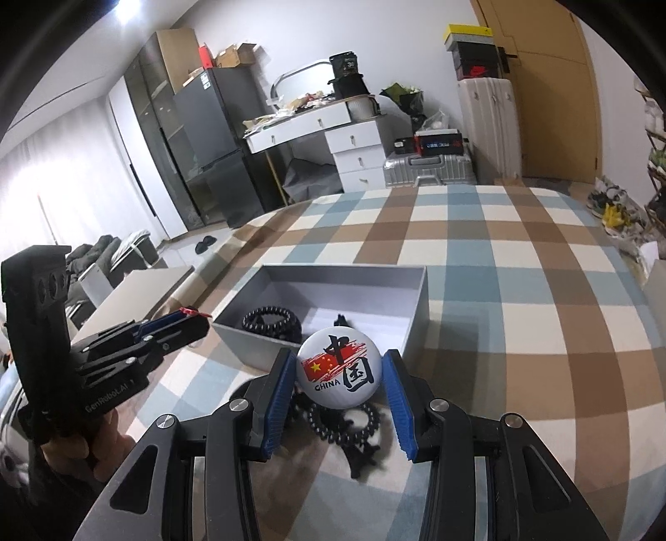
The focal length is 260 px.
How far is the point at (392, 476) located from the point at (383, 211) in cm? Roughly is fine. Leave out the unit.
44
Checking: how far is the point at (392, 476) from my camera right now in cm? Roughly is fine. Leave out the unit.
14
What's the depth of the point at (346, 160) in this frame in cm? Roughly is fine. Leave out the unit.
151
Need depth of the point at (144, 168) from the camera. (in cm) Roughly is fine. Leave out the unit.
210
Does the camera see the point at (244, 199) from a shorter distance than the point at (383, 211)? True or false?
False.
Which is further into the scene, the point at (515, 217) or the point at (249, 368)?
point at (515, 217)
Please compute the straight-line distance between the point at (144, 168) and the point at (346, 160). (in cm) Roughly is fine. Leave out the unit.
248
